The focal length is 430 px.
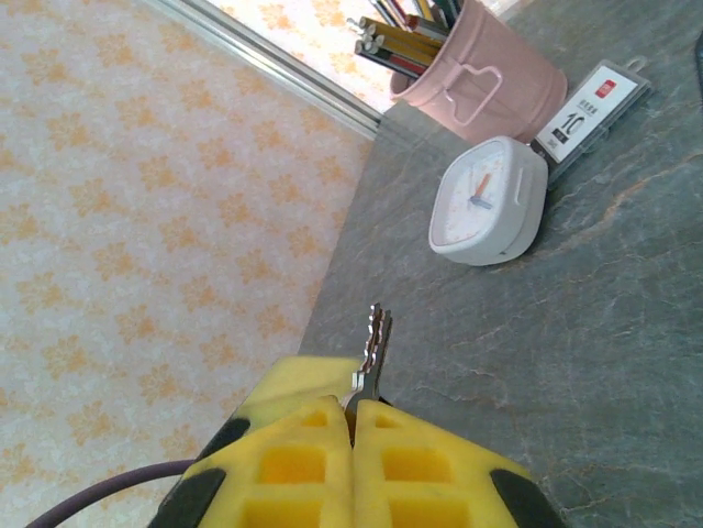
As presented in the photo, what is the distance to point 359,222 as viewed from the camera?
2.058 ft

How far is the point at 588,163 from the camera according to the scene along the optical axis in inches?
11.76

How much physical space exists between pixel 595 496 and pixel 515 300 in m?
0.131

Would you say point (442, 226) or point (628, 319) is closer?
point (628, 319)

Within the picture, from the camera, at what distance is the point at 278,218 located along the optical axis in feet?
2.358

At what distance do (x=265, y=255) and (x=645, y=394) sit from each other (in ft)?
1.896

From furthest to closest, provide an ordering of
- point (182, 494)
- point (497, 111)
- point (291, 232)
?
point (291, 232)
point (497, 111)
point (182, 494)

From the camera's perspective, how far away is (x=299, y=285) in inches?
28.50

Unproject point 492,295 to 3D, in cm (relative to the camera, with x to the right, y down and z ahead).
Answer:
(10.5, 2.7, 32.9)

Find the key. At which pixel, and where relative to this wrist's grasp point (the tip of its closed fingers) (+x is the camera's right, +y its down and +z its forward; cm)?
(374, 336), offset (0.4, -1.6, 1.5)

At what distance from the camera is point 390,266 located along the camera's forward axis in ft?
1.611

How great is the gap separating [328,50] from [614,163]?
52.8 centimetres

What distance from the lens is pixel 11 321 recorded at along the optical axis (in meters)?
0.547

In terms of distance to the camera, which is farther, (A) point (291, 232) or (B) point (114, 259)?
(A) point (291, 232)

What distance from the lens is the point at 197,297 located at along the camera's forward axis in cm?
65.0

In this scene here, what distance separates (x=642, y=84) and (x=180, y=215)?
589mm

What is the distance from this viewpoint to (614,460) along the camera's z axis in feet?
0.686

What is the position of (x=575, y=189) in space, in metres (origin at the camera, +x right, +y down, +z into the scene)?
(0.154, -0.050, 0.300)
